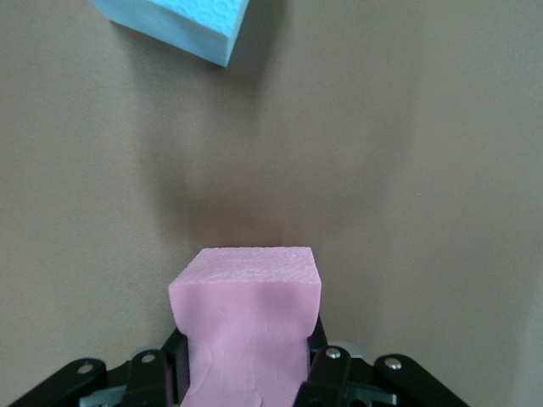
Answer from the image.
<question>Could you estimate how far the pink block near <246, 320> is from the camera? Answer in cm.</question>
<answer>12.3 centimeters.</answer>
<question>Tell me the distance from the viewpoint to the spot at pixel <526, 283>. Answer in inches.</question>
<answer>8.8 inches.</answer>
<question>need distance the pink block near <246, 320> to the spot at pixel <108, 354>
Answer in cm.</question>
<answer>11.9 centimeters.</answer>
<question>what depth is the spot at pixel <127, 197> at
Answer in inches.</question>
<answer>6.8 inches.</answer>
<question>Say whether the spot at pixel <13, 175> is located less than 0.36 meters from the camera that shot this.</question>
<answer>Yes.</answer>
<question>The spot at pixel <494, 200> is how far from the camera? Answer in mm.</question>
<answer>205 millimeters.</answer>
